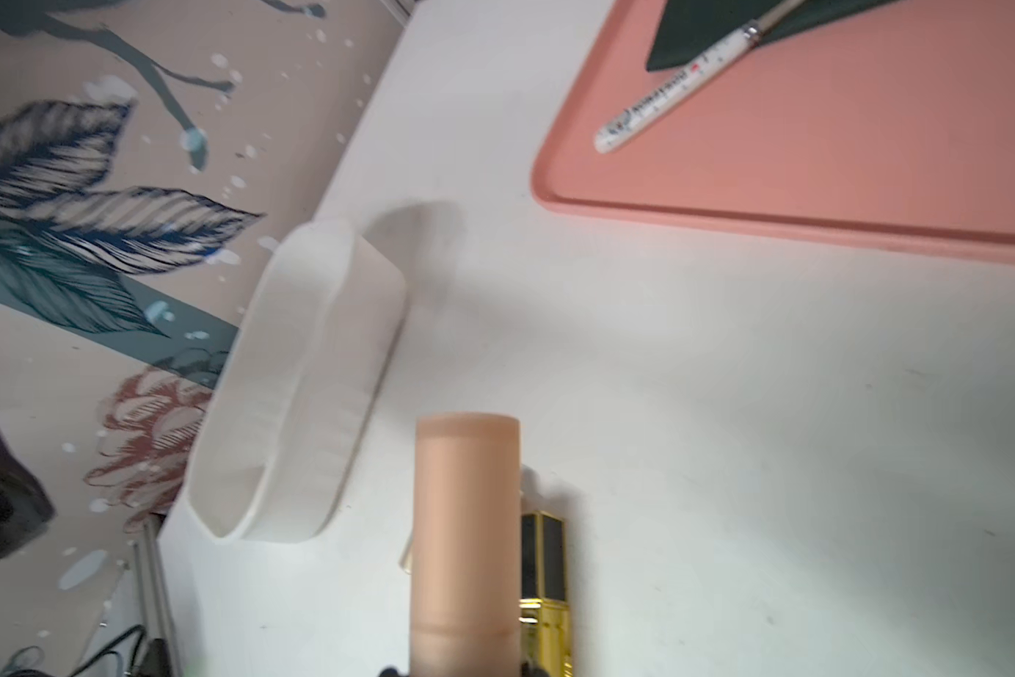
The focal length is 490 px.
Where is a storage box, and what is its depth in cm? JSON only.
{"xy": [346, 402], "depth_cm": 36.4}
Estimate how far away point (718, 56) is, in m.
0.24
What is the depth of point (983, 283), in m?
0.16
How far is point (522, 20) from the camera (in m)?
0.41
